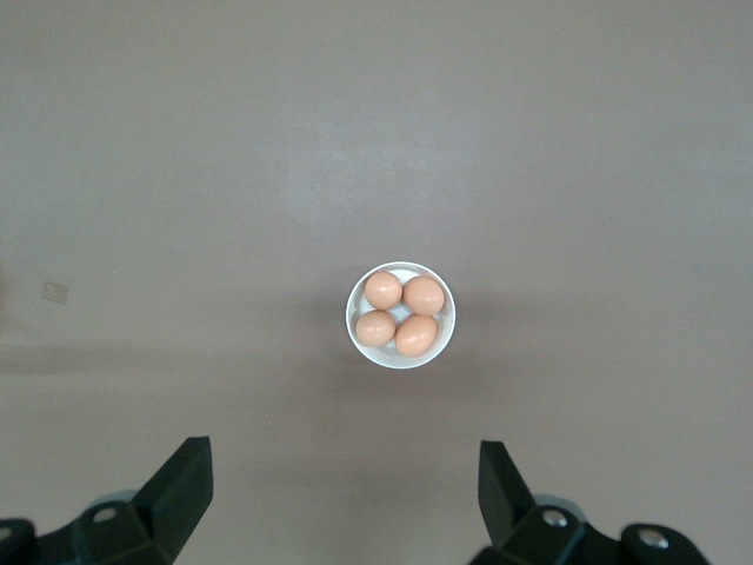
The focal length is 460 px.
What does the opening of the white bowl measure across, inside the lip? 108 mm
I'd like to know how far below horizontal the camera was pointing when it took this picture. 83°
